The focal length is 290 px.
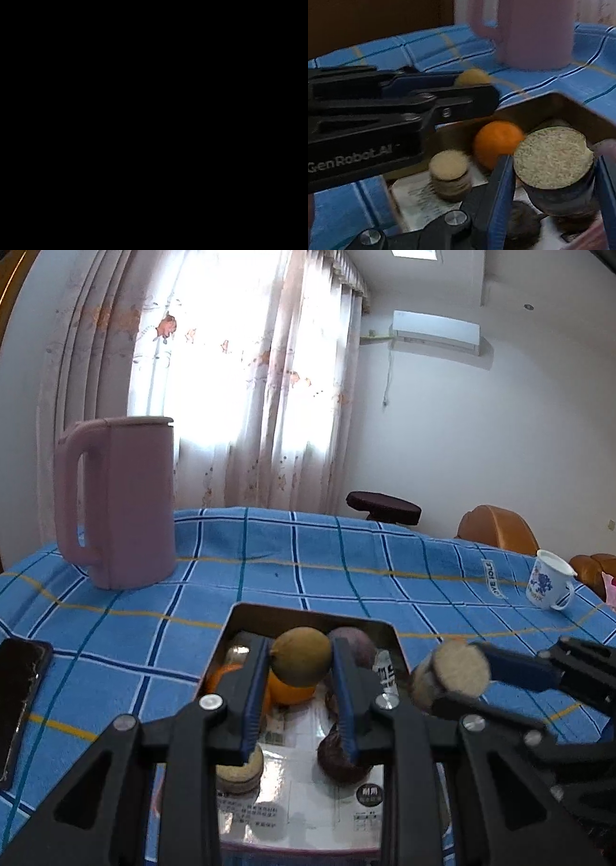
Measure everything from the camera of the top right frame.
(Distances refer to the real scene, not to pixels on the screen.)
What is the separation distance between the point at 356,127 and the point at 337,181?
0.020 meters

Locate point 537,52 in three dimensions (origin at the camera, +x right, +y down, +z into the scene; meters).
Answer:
(0.117, -0.113, 0.432)

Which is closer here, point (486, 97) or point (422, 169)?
point (486, 97)

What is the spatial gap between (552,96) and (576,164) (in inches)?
7.65

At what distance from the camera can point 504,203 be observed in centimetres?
9.7

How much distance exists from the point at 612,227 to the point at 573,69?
1.335 ft

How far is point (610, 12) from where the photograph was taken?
3.128ft

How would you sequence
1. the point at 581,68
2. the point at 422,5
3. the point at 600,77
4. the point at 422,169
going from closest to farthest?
the point at 422,169
the point at 600,77
the point at 581,68
the point at 422,5

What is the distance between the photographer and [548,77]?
1.368 feet

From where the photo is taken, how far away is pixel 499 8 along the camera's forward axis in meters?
0.435

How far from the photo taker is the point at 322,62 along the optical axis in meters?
0.450

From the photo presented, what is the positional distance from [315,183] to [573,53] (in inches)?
19.37

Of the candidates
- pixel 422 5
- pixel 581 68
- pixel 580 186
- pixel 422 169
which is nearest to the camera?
pixel 580 186

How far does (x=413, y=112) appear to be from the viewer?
0.124 m

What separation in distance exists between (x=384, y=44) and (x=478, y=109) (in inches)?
15.09

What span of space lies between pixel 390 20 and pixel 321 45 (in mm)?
301

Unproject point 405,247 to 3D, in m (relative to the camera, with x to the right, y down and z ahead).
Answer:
(-0.019, 0.036, 0.081)

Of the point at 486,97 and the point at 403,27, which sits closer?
the point at 486,97

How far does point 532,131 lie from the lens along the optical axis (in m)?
0.304

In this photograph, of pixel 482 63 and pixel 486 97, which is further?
pixel 482 63

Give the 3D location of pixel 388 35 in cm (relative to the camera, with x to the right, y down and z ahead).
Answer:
(-30.8, -33.5, 109.1)

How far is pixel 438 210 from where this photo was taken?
0.759 feet

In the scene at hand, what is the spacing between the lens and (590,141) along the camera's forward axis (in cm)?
26.6
